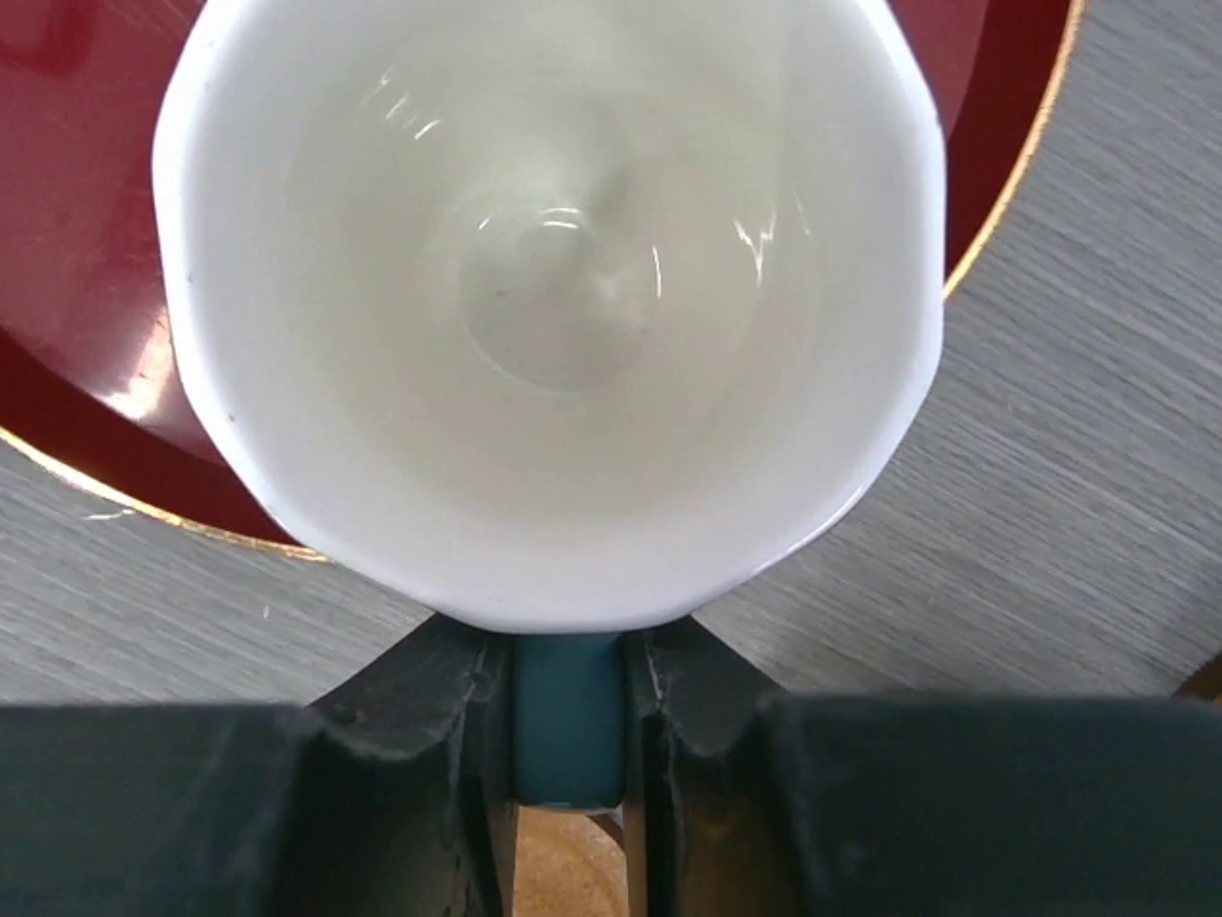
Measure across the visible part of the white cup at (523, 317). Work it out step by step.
Actual size ≈ 8.0 cm
Edge pixels: (170, 317), (940, 317)
Size in pixels = 940 - 170 = 770 px
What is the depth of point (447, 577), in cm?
9.2
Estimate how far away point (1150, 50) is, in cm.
21.1
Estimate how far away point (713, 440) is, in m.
0.105
